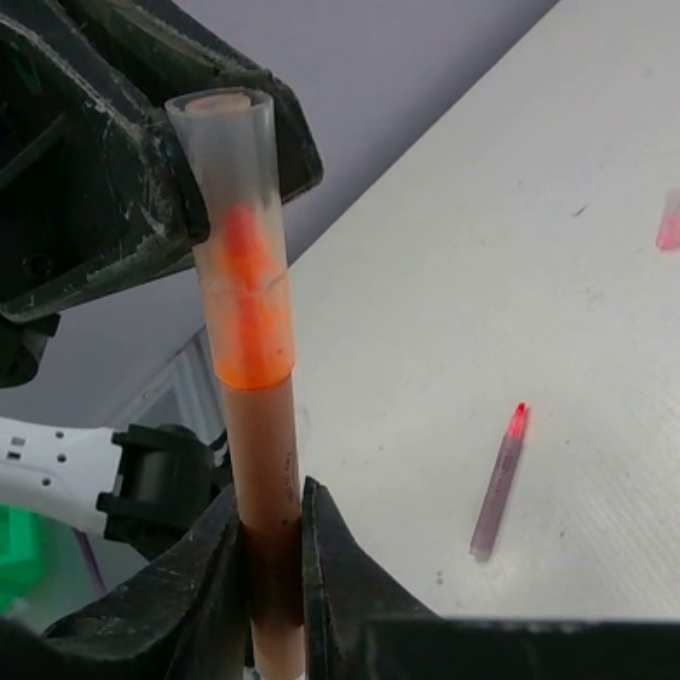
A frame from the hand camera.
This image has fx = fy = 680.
the pen cap near <224, 125> width, estimated (cm): 1.2
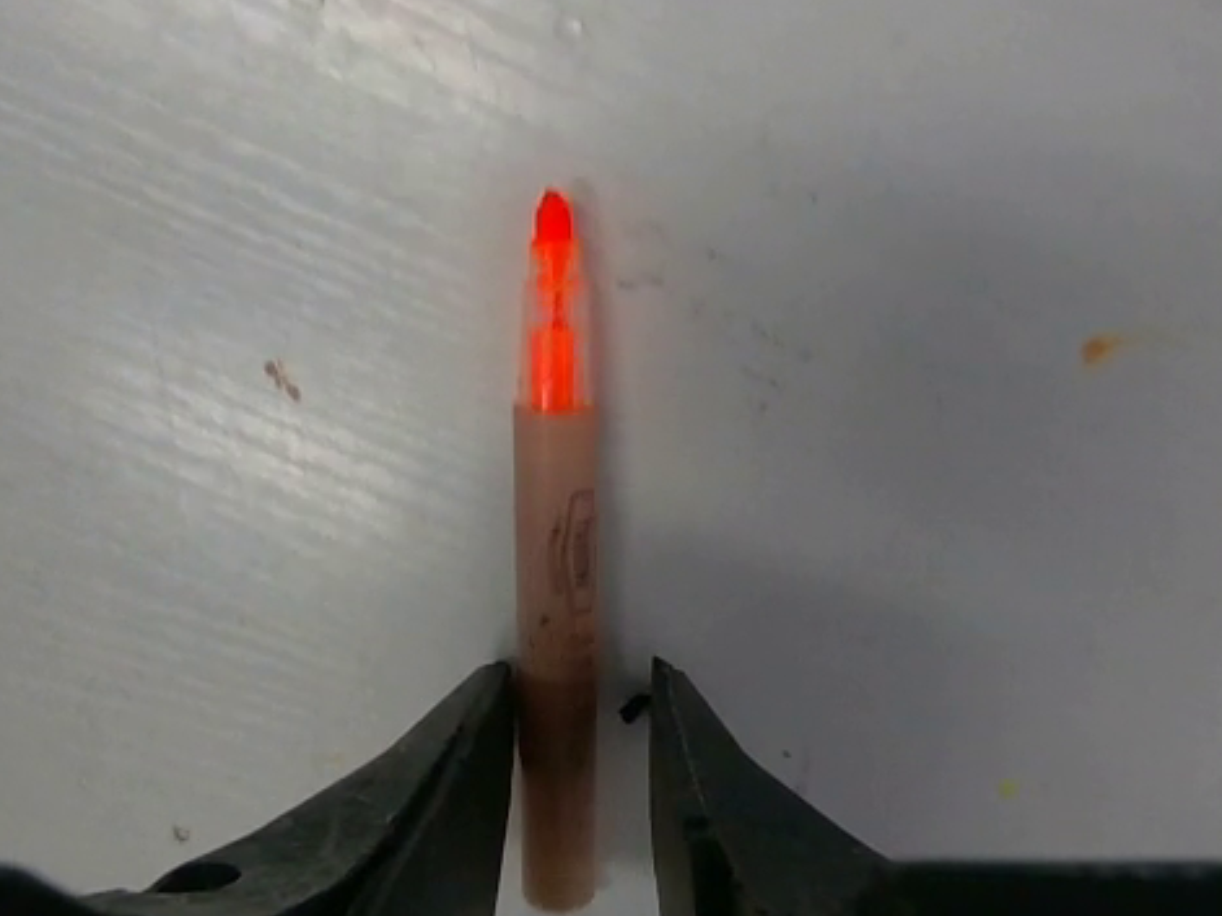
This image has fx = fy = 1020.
the pen near <556, 429> width, estimated (cm): 1.0
